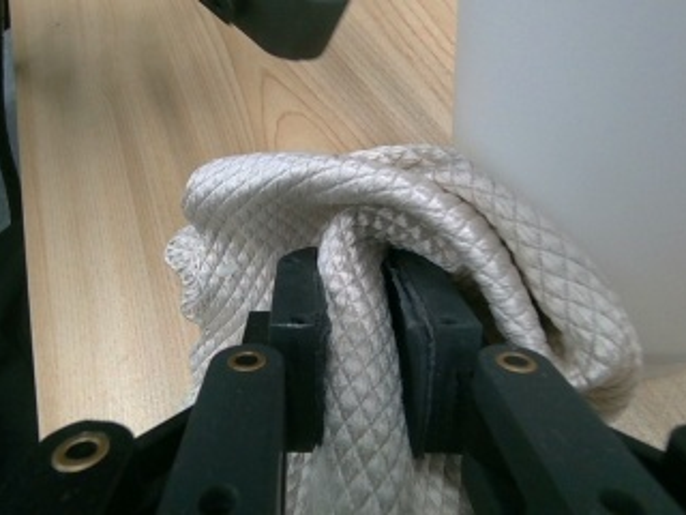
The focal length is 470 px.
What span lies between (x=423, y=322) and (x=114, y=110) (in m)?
0.215

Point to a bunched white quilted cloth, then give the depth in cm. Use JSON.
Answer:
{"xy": [416, 202], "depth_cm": 8.2}

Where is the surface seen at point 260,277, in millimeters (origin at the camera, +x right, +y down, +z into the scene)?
(-19, 5, 103)

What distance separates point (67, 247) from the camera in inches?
7.54

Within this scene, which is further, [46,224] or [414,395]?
[46,224]

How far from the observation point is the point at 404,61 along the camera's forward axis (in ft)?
0.658

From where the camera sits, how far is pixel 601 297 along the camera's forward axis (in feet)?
0.252

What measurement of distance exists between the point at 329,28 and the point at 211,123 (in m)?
0.124

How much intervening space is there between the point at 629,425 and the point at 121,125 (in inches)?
9.14

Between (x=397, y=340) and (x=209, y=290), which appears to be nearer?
(x=397, y=340)

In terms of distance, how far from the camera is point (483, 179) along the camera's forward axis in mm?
84

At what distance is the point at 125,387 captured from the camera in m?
0.157

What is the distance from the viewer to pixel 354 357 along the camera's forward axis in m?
0.079

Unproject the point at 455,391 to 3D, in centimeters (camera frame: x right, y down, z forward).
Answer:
(1.7, 2.1, 7.4)

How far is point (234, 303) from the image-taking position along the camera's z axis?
0.108 m

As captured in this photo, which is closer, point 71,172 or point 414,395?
point 414,395

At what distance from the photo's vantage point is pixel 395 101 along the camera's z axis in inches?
7.53

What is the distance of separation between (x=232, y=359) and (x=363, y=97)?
6.03 inches
